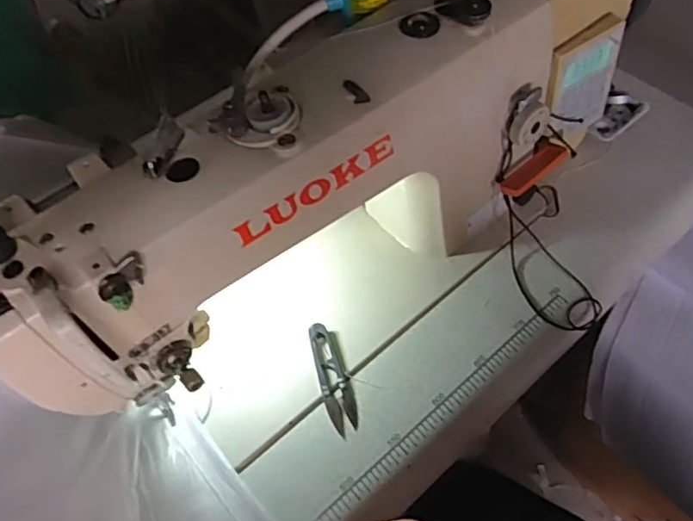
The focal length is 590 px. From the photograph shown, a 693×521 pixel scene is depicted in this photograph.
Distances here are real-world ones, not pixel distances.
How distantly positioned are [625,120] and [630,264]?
208 mm

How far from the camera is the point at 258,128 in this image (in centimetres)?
39.4

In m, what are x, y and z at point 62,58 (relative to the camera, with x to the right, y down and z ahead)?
(-1.048, -0.756, 2.378)

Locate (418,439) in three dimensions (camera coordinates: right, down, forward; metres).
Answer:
(0.061, 0.149, 0.488)

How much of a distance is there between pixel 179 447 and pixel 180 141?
0.841 feet

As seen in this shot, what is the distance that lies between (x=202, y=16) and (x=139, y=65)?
11.01 inches

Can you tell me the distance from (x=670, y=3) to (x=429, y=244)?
3.077ft

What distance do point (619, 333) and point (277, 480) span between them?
47.3cm

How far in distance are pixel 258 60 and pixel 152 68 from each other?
1.849 meters

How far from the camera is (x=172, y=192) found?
0.379 m

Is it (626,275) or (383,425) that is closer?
(383,425)

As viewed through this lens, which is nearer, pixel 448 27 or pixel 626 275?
pixel 448 27

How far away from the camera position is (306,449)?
0.500m

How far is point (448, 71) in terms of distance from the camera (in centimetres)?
42.7

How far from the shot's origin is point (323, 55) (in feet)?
1.399

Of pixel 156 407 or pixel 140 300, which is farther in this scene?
pixel 156 407

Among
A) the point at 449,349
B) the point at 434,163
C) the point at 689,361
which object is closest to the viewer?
the point at 434,163

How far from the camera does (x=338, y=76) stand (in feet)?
1.367

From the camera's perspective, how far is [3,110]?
7.607ft

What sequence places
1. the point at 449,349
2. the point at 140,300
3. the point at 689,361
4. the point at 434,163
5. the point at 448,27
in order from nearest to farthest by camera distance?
the point at 140,300, the point at 448,27, the point at 434,163, the point at 449,349, the point at 689,361

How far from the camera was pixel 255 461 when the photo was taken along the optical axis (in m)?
0.499

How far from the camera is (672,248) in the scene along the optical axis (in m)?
0.751

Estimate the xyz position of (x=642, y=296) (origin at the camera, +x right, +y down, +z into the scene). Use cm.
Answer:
(38.8, 4.7, 73.4)
